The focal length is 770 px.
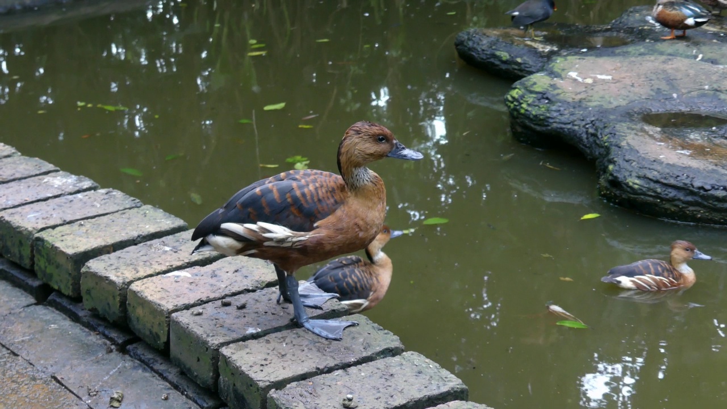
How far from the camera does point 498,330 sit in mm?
4191

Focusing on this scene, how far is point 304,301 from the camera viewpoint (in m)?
3.14

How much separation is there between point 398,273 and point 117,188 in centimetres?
250

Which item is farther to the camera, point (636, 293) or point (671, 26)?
point (671, 26)

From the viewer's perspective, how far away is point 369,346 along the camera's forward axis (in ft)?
9.30

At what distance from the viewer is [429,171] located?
238 inches

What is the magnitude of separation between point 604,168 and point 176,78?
4.90m

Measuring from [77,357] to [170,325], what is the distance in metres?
0.48

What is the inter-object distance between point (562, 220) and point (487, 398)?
6.59 ft

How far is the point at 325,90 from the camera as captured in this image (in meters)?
7.98

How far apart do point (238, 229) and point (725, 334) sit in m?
2.80

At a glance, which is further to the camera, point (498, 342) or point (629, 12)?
point (629, 12)

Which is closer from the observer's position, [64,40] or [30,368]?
[30,368]

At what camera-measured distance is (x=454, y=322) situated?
14.0ft

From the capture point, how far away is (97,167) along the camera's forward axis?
20.8ft

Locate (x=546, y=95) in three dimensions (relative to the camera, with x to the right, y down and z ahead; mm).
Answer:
(1573, -937, 6633)

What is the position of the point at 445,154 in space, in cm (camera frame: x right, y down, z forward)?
(67, -41, 635)

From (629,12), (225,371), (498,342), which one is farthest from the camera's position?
(629,12)

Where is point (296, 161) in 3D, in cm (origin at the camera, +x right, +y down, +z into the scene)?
(-54, -34, 618)

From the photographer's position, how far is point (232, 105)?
758cm

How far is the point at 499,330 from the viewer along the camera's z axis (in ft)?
13.8

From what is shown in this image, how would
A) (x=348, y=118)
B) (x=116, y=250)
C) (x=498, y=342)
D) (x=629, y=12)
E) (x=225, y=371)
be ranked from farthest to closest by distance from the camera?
(x=629, y=12) → (x=348, y=118) → (x=498, y=342) → (x=116, y=250) → (x=225, y=371)

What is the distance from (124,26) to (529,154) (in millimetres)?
6482
